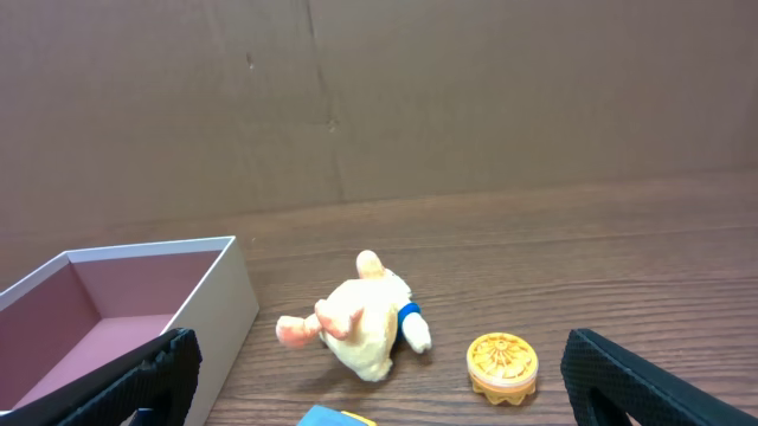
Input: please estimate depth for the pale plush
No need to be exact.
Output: around 281 millimetres
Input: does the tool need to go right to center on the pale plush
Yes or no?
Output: no
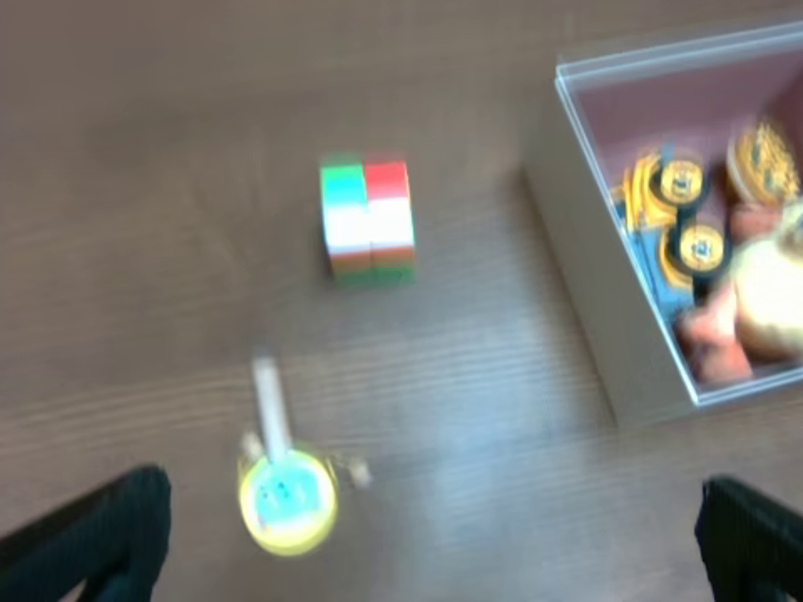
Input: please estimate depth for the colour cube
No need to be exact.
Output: around 314 millimetres
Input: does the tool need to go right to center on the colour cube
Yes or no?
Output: no
